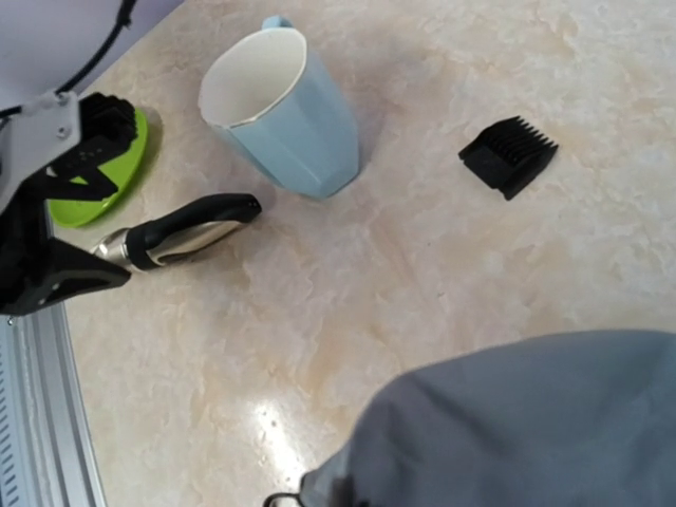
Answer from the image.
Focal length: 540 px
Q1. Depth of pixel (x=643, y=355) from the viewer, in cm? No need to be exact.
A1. Maybe 26 cm.

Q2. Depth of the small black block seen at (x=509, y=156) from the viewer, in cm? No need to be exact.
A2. Maybe 34 cm.

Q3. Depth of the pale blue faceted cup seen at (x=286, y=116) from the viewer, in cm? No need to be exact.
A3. Maybe 31 cm.

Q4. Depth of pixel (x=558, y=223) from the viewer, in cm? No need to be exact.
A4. Maybe 32 cm.

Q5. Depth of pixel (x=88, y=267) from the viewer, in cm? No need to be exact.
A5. Maybe 32 cm.

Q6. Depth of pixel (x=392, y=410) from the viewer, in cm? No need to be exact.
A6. Maybe 31 cm.

